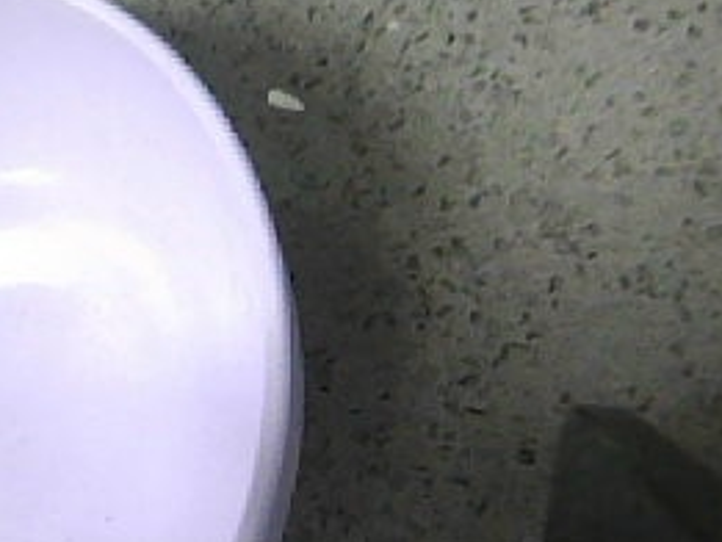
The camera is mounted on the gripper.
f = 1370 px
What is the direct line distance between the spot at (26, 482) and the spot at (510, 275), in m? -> About 0.080m.
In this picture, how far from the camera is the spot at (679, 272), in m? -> About 0.207m.
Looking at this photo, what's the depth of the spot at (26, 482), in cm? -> About 21.0cm.
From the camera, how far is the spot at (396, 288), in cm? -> About 21.6cm.
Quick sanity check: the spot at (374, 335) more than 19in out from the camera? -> No.
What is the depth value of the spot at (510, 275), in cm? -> About 21.3cm.
